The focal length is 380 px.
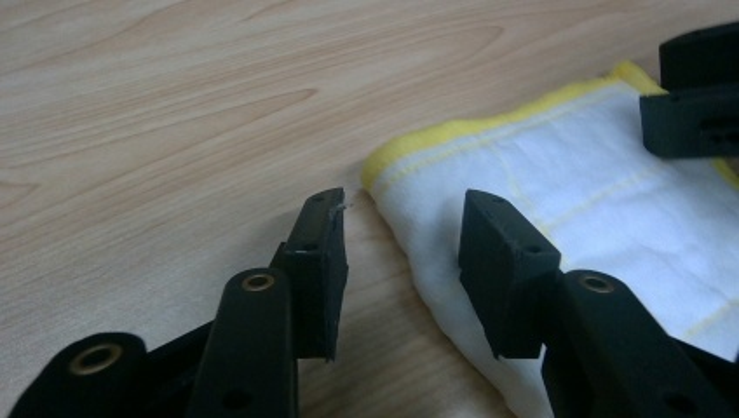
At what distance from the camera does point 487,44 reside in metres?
0.171

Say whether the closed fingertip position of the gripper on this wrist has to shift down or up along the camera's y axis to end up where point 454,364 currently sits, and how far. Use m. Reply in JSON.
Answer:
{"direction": "down", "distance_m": 0.035}

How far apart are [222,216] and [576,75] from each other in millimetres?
160

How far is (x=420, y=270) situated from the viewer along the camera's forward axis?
0.099 meters

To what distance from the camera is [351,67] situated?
5.95 inches

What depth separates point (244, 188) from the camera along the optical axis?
0.391 ft

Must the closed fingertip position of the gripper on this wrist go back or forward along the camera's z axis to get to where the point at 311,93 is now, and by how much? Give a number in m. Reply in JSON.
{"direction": "forward", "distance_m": 0.028}

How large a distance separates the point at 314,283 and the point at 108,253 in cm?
7.0

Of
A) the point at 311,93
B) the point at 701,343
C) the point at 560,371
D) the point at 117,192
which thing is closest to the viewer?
the point at 560,371

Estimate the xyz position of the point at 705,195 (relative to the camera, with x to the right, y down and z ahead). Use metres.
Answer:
(0.111, -0.005, 0.125)

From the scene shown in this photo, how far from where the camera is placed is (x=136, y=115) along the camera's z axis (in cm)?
12.6

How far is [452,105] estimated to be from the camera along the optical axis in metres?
0.149

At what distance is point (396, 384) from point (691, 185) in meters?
0.118

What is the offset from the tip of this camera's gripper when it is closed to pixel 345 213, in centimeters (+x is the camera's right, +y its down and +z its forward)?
(-1.7, -0.6, 0.5)

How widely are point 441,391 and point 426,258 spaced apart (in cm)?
3.6

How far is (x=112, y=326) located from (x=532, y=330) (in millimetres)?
100

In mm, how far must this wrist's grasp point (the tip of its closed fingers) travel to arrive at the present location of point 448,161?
26

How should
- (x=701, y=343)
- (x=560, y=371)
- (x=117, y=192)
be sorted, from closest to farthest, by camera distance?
(x=560, y=371)
(x=701, y=343)
(x=117, y=192)

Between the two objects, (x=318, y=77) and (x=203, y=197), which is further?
(x=318, y=77)

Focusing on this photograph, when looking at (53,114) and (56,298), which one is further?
(53,114)

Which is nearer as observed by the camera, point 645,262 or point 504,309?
point 504,309

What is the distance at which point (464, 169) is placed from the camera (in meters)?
0.112

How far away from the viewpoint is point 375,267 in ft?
0.370

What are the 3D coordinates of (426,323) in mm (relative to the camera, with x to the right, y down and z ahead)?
(16, 32, 107)

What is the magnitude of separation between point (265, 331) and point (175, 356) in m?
0.018

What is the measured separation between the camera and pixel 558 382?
2.62 inches

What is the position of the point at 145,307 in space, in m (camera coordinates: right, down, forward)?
(-0.059, 0.026, 0.099)
